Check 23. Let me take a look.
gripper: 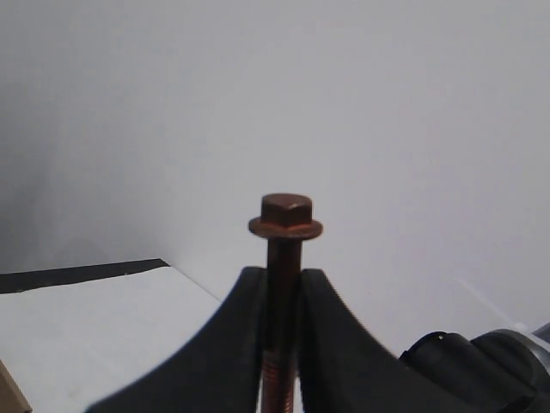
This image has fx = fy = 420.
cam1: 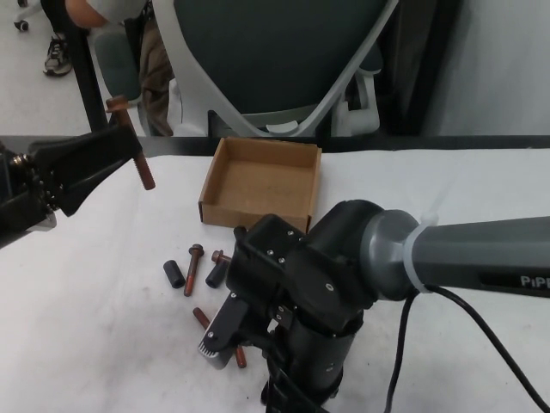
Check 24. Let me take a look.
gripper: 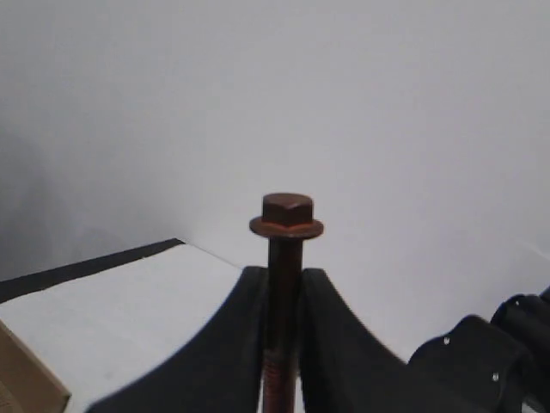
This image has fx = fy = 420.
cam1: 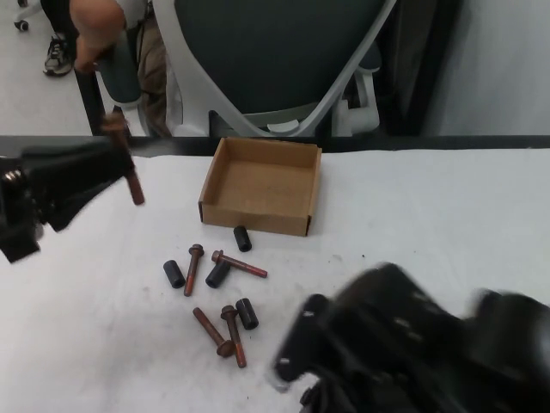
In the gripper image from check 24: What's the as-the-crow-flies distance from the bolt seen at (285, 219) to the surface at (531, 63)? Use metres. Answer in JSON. {"estimate_m": 0.680}
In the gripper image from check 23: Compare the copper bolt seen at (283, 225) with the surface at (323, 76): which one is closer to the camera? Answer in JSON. {"estimate": "copper bolt seen at (283, 225)"}
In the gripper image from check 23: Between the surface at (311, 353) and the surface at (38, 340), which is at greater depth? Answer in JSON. {"estimate": "surface at (38, 340)"}
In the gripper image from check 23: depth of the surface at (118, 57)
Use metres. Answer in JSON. {"estimate_m": 0.939}
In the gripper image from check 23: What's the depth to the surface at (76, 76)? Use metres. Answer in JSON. {"estimate_m": 0.979}
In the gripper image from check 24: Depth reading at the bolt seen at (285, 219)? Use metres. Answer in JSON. {"estimate_m": 0.110}
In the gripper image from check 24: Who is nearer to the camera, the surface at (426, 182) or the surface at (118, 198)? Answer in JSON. {"estimate": "surface at (426, 182)"}
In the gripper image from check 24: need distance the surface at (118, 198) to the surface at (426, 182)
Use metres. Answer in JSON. {"estimate_m": 0.652}
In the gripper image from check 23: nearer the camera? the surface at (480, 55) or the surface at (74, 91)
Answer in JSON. {"estimate": "surface at (480, 55)"}
